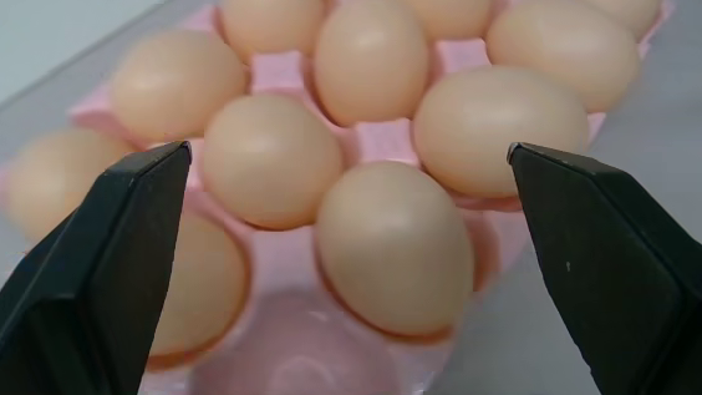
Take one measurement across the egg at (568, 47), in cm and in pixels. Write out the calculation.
Actual size: about 4.5 cm
Edges: (501, 13), (633, 80)
Apparent size = sqrt((633 - 501)^2 + (80 - 13)^2) = 148 px
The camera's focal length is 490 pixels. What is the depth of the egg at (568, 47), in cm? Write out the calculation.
Depth = focal length * actual size / apparent size = 490 * 4.5 / 148 = 14.9 cm
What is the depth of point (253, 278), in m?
0.12
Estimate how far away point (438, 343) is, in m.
0.12
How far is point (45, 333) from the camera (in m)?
0.06
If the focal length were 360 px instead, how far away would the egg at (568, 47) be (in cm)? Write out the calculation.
Depth = focal length * actual size / apparent size = 360 * 4.5 / 148 = 10.9 cm
